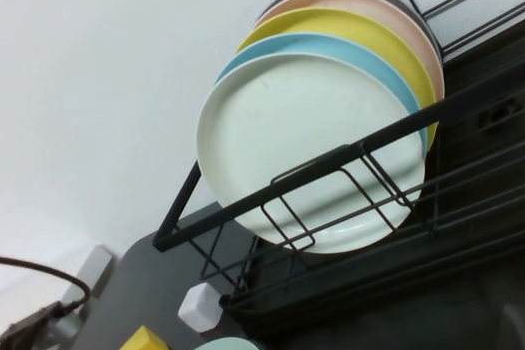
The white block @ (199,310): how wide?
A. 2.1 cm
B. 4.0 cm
B
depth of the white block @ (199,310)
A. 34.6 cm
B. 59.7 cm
B
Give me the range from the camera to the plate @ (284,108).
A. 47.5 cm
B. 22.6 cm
A
